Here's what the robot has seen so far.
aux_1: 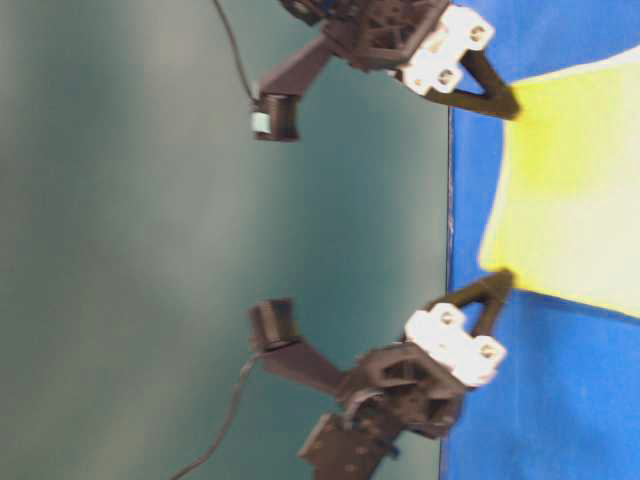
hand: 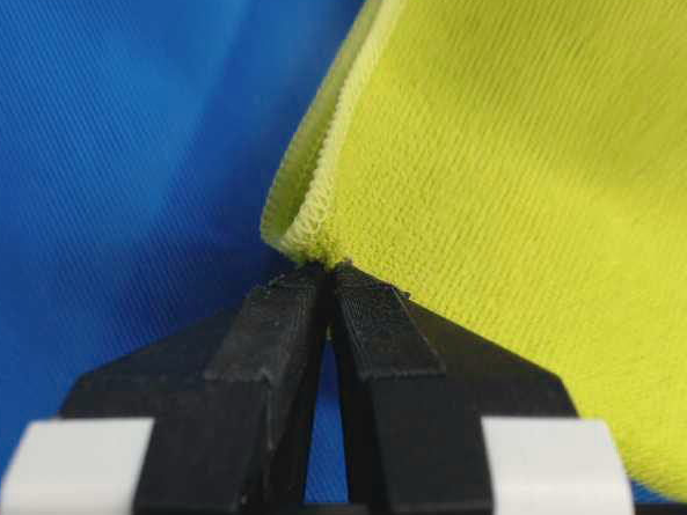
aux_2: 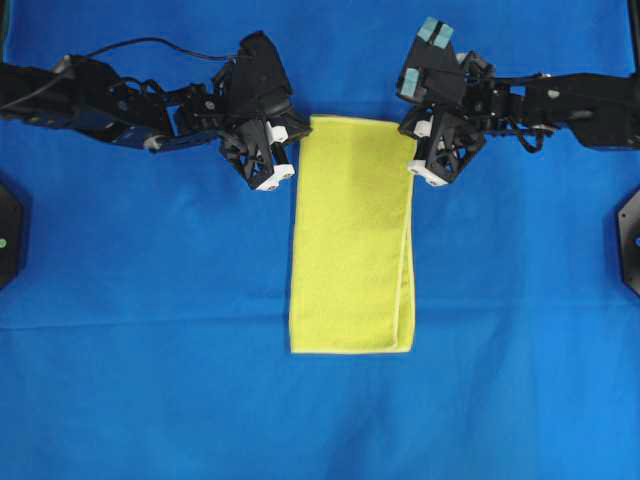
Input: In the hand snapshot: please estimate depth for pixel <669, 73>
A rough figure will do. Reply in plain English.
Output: Roughly 7 in from the viewpoint.
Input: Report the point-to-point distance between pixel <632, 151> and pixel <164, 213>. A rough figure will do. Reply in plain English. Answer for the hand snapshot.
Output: I get 4 in.
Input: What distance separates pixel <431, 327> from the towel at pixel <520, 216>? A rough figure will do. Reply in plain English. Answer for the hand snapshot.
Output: I'd say 3 in.
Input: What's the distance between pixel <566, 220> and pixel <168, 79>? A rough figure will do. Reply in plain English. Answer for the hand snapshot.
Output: I get 4 in.
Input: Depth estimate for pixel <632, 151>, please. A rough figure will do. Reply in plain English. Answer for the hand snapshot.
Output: The depth is 7 in.
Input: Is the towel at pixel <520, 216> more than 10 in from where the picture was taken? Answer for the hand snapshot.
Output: No
